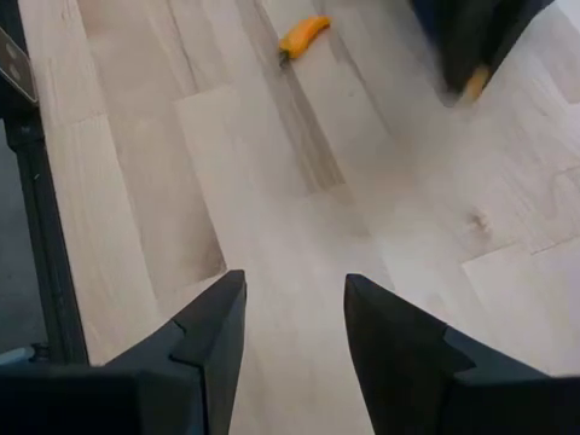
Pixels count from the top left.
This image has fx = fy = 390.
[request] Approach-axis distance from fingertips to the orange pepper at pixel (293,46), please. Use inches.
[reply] roughly 8.7 inches
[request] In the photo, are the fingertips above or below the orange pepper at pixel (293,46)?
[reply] below
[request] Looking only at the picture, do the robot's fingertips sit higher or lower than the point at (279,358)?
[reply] higher
